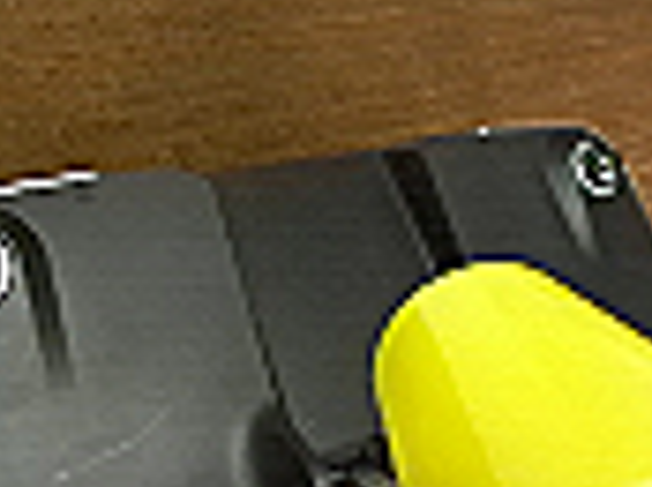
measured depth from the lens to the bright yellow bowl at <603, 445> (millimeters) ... 123
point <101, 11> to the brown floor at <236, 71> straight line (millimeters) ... 171
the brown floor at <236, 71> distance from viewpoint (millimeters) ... 841
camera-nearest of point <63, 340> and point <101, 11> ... point <63, 340>
